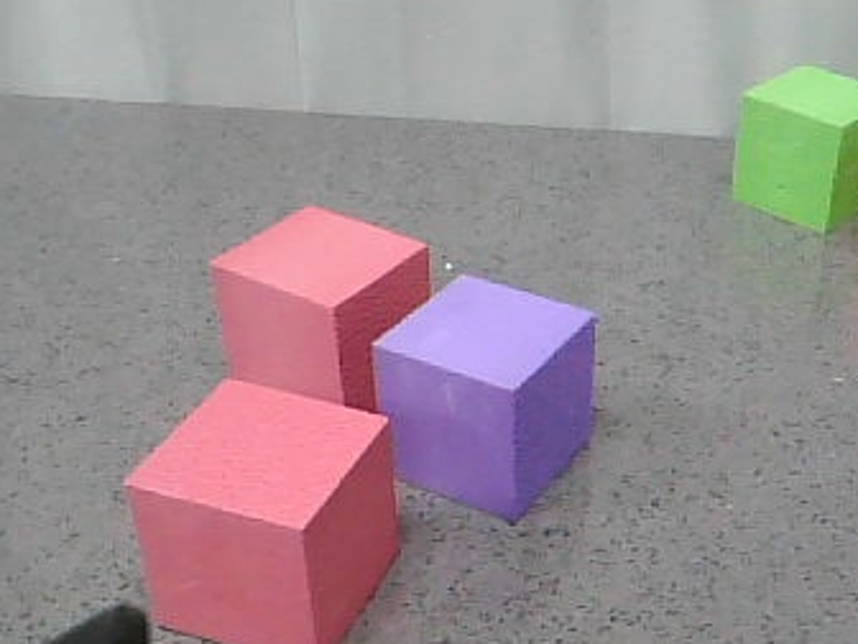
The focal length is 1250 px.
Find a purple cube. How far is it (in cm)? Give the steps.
Position in the image: (489, 371)
Opposite edges: (449, 496), (512, 291)
Size in the image = sqrt((512 - 449)^2 + (496 - 291)^2) = 214 px
Physical size: about 8.1 cm
Distance = focal length * physical size / size in the image = 1250 * 8.1 / 214 = 47.3 cm
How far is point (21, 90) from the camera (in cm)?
76.8
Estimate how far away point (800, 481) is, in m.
0.49
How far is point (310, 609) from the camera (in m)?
0.38
